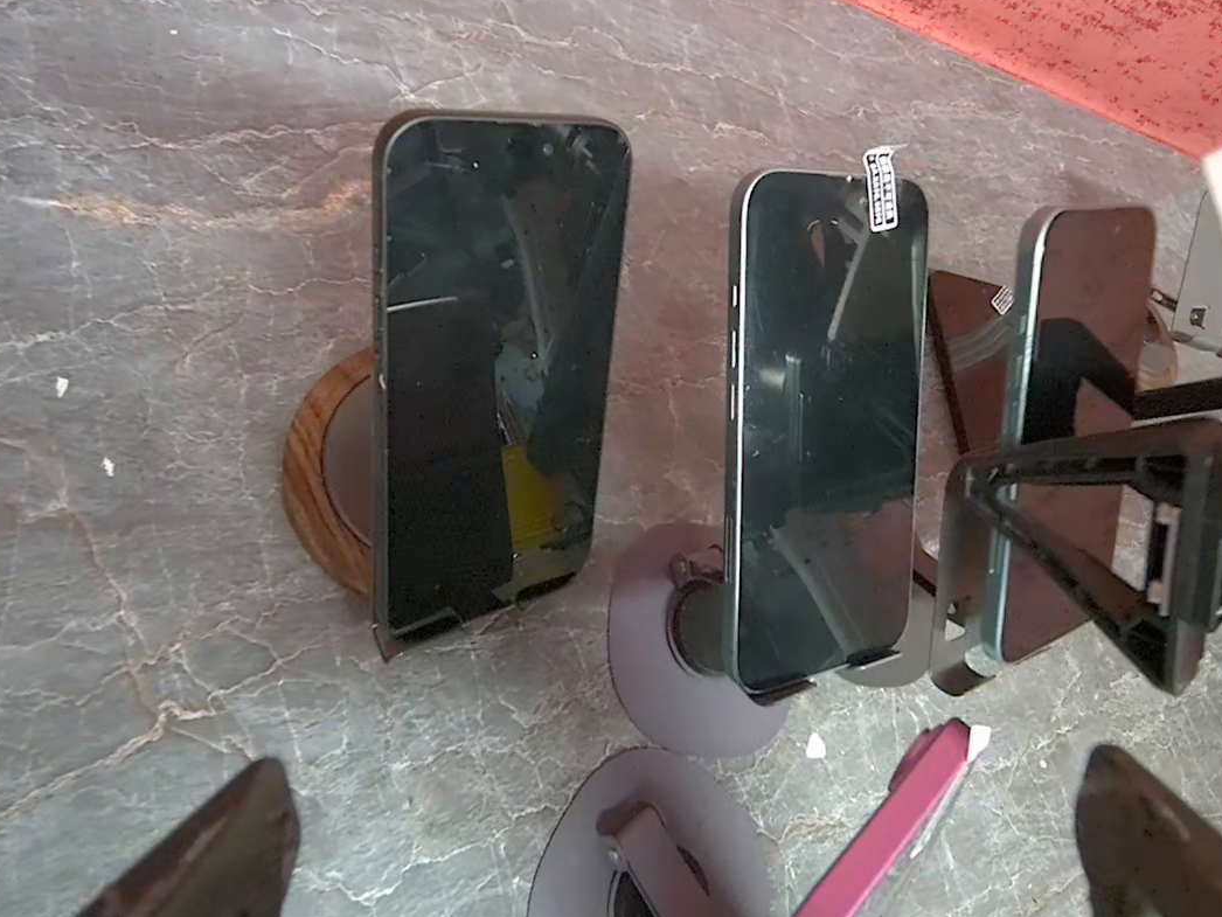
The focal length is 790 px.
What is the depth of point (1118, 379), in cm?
27.8
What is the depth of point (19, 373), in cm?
24.5
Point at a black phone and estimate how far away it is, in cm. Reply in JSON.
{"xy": [497, 193], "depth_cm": 20.3}
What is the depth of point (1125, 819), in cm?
8.5
